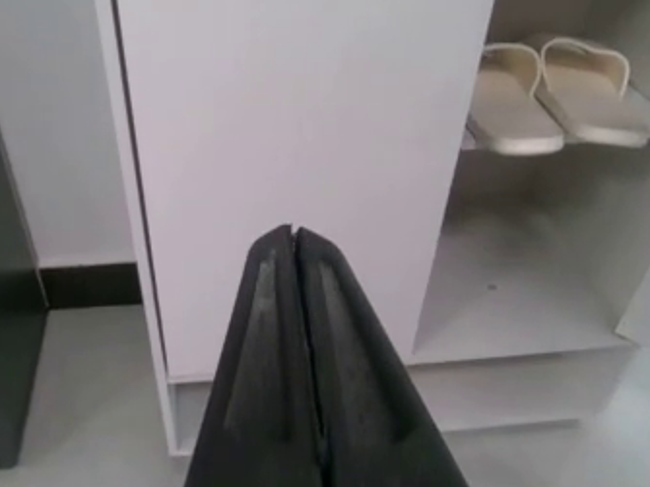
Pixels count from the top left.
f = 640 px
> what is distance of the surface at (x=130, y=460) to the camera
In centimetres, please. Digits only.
57.8
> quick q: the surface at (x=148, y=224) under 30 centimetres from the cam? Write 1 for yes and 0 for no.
0
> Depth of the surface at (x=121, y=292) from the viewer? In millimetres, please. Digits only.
724
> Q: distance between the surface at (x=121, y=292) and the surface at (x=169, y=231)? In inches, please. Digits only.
13.0
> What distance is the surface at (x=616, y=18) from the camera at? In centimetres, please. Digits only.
60.3
